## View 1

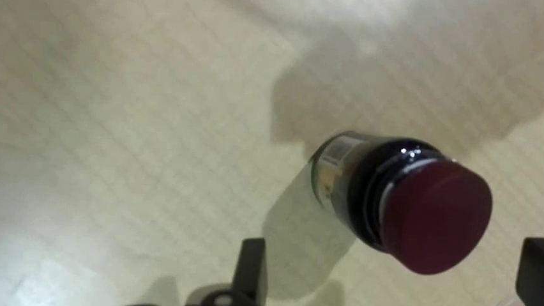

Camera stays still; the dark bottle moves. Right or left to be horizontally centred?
left
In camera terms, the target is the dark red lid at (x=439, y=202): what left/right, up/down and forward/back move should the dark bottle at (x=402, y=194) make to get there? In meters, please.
right by 0.012; down by 0.003; back by 0.002
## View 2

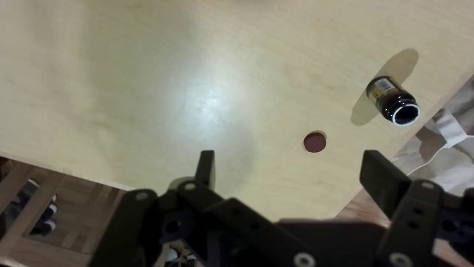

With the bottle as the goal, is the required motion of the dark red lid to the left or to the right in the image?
right
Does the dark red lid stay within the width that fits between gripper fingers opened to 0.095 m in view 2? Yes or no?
Yes.
